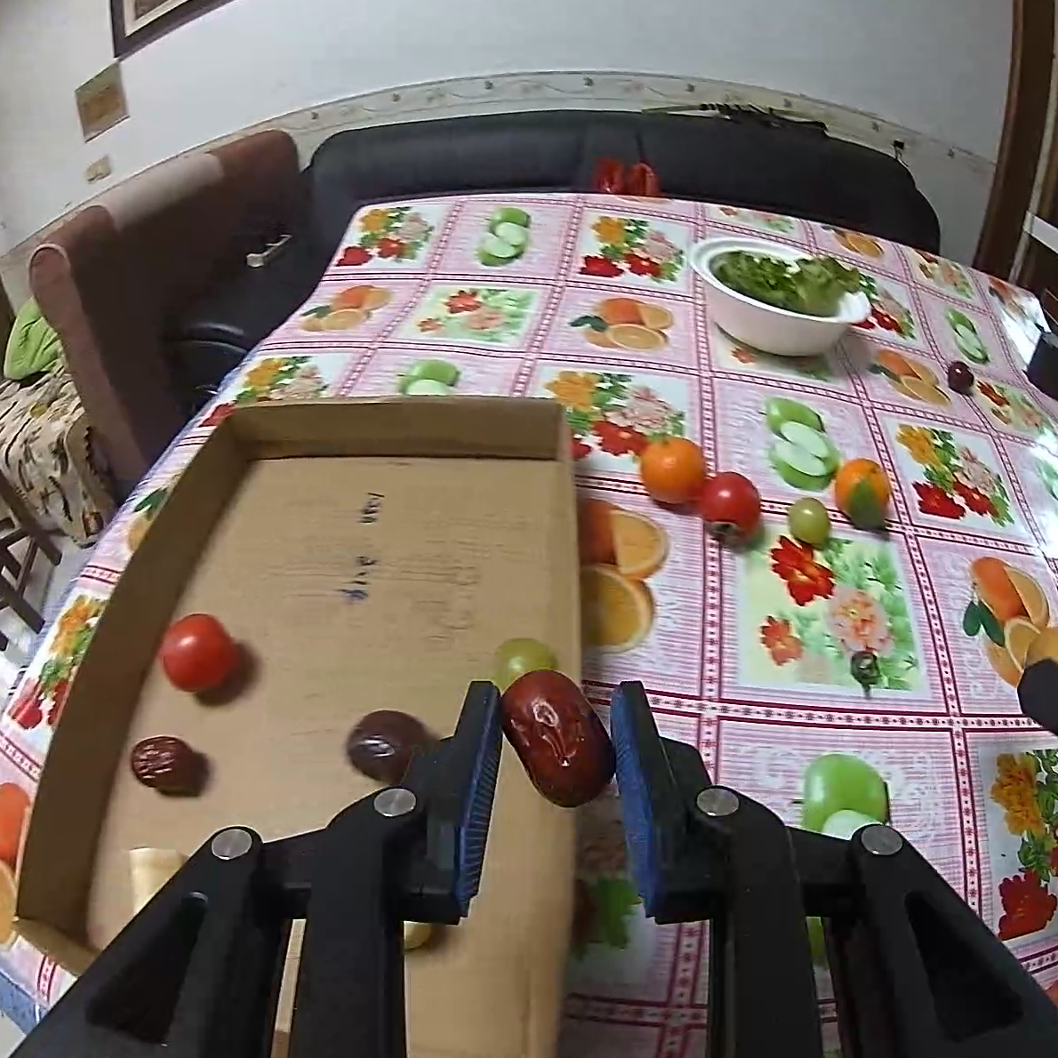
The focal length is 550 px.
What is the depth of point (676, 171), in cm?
112.6
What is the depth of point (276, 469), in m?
0.295
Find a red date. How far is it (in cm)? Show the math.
Position in the image: (557, 749)
Endpoints: (519, 758), (597, 715)
Size in pixels = sqrt((597 - 519)**2 + (758 - 715)**2) = 89 px
Actual size ~ 1.9 cm
Distance from the camera = focal length * actual size / size in pixels = 550 * 1.9 / 89 = 11.7 cm
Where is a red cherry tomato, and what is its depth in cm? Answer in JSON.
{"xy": [197, 652], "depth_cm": 18.6}
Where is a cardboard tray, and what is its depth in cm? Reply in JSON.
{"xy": [396, 525], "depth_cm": 26.5}
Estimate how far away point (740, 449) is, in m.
0.310
